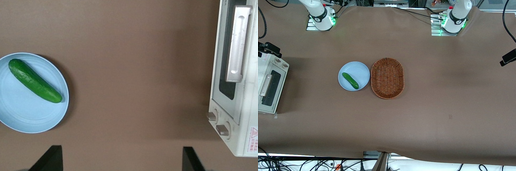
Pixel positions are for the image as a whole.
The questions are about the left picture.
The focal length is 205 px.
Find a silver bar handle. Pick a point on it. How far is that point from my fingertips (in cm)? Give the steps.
Where the fingertips would meet: at (126, 146), depth ≈ 15.5 cm
Silver bar handle: at (238, 44), depth ≈ 35.4 cm
Ahead = object depth - fingertip depth = 35.4 - 15.5 = 19.9 cm
Right of the fingertips ≈ 18.2 cm
Down from the fingertips ≈ -11.2 cm
Distance = √(ahead² + right² + down²) = √(19.9² + 18.2² + (-11.2)²) = 29.2 cm
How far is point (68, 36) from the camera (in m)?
0.538
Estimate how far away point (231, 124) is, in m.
0.407
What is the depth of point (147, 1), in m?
0.521
